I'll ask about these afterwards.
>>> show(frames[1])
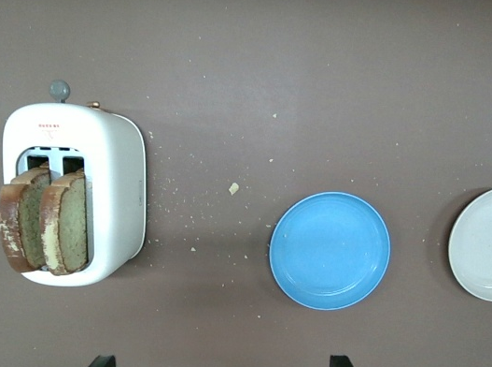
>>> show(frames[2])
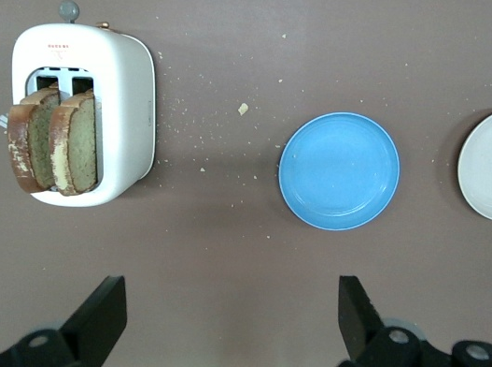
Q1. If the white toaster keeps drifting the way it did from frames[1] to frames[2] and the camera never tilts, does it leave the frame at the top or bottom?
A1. Top.

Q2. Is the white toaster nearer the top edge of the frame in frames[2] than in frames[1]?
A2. Yes.

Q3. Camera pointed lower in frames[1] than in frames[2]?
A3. No.

